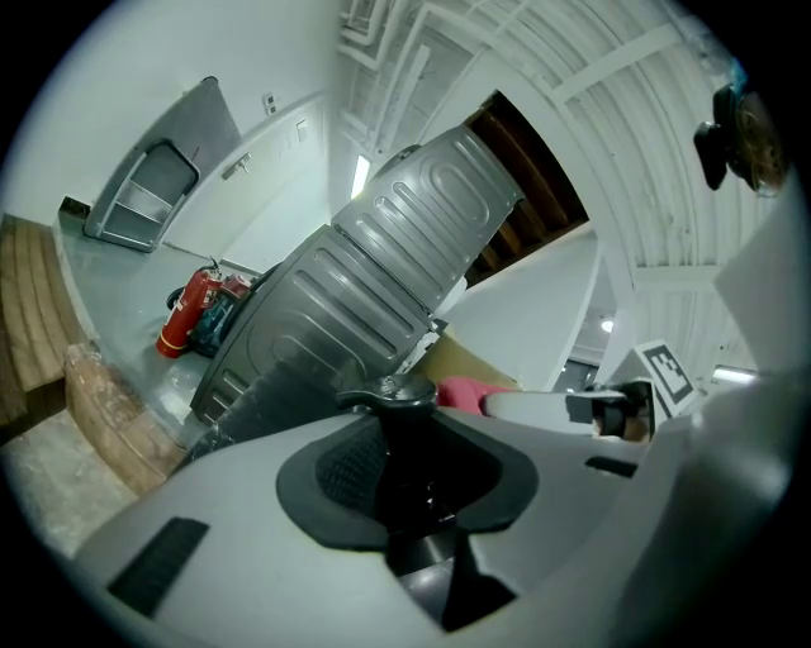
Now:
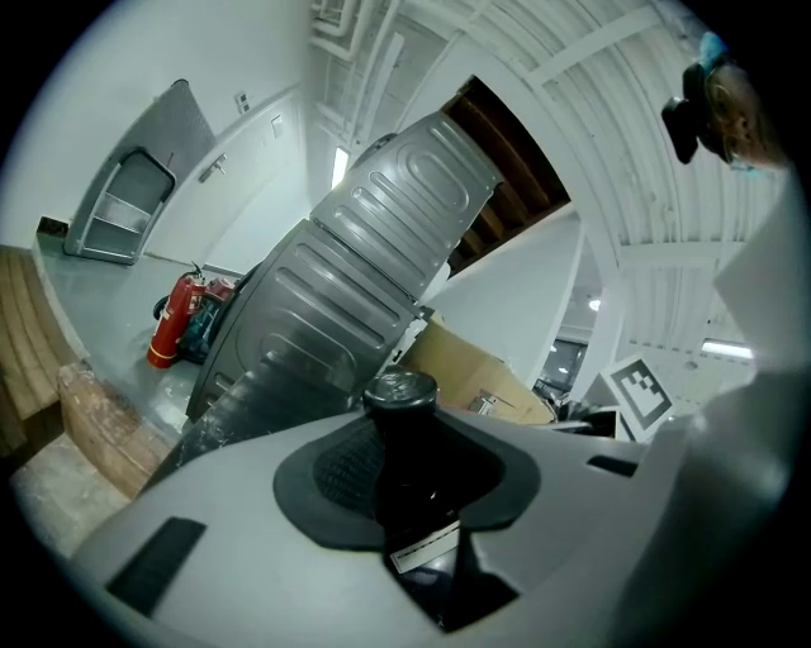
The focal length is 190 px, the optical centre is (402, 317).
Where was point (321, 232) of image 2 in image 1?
[341, 238]
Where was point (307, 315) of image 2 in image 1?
[320, 319]
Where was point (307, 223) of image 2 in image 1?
[328, 228]
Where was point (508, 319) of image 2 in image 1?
[521, 337]
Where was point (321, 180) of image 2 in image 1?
[342, 186]
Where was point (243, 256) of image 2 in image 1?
[261, 254]
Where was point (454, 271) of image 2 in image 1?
[469, 285]
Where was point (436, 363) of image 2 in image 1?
[446, 377]
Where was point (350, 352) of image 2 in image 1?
[360, 359]
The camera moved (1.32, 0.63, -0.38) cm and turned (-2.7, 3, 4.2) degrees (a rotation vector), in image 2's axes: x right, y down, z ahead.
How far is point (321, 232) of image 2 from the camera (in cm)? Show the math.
In image 1: (341, 238)
Lens distortion: too large to triangulate
Depth: about 53.6 cm
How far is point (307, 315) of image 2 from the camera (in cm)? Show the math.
In image 1: (320, 319)
Lens distortion: small
Without the rotation = (320, 319) rotated by (2.7, -3, -4.2) degrees = (308, 317)
Disparity in y = 317 - 315 = 2 px, too small to triangulate
Depth: about 54.6 cm
